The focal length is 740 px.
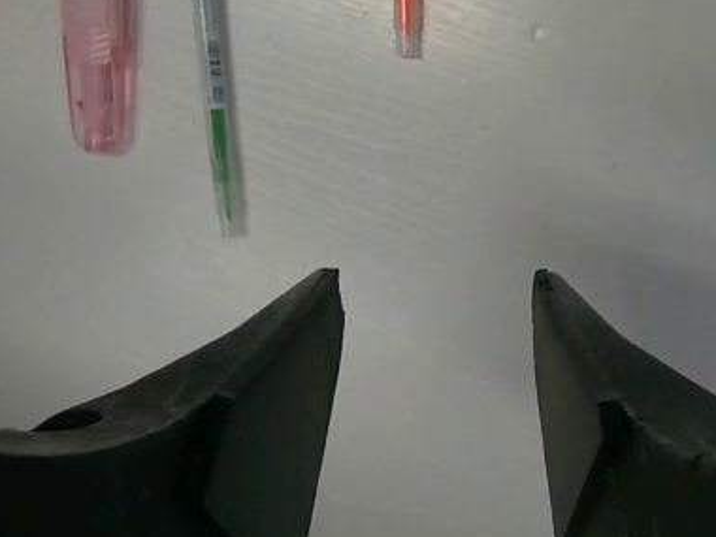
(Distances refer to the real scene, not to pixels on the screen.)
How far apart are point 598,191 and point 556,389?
0.593 feet

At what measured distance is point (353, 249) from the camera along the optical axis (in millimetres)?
305

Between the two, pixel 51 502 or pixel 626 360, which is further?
pixel 626 360

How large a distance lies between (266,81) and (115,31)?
0.204ft

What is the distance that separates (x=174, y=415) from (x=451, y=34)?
0.730ft

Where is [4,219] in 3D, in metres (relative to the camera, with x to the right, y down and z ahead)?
(-0.153, -0.022, 0.346)

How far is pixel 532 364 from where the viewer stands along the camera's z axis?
29.7cm

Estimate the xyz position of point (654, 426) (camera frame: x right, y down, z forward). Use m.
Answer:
(0.029, 0.016, 0.072)

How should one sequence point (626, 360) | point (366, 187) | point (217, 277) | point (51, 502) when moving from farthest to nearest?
point (217, 277) > point (366, 187) > point (626, 360) > point (51, 502)

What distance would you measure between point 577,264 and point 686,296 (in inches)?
1.72

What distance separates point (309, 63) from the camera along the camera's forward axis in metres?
0.290

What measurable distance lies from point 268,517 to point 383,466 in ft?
0.762

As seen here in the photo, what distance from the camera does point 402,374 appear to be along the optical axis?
12.35 inches

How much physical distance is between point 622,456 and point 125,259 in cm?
29.4

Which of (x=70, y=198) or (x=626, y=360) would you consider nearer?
(x=626, y=360)

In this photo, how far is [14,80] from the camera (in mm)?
327

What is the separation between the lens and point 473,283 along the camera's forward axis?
295 millimetres

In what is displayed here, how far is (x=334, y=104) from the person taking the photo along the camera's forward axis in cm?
29.2

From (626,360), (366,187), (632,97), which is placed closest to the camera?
(626,360)

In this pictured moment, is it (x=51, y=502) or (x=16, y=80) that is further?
(x=16, y=80)

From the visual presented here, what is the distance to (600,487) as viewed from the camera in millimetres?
77

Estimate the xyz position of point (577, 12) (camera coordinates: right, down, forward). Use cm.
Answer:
(8.0, -9.4, 25.7)

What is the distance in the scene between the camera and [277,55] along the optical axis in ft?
0.960
